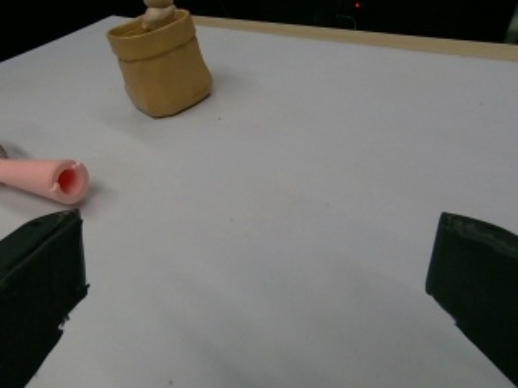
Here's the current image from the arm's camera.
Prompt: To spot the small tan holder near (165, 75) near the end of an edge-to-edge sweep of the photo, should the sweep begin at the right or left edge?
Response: Right

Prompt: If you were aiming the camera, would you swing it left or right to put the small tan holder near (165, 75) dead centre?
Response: Left

